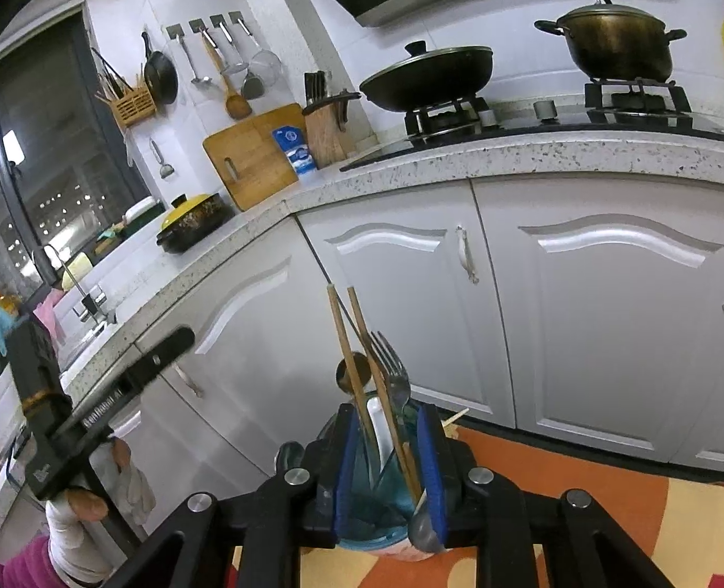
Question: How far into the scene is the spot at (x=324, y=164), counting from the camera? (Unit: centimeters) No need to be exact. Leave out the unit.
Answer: 103

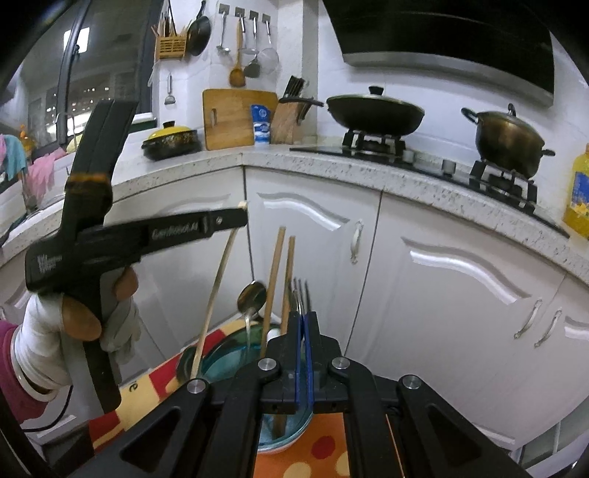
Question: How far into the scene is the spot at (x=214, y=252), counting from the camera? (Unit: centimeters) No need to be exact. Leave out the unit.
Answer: 72

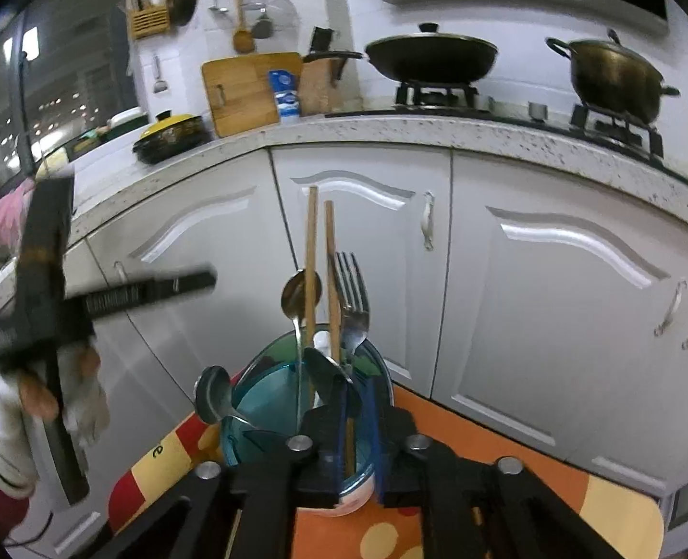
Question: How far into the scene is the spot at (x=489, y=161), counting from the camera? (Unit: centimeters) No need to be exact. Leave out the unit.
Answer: 37

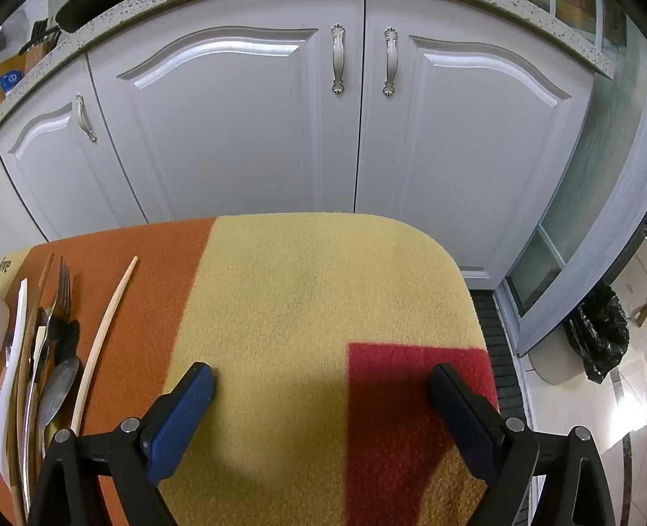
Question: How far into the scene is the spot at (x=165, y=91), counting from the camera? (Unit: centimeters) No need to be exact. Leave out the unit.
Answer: 32

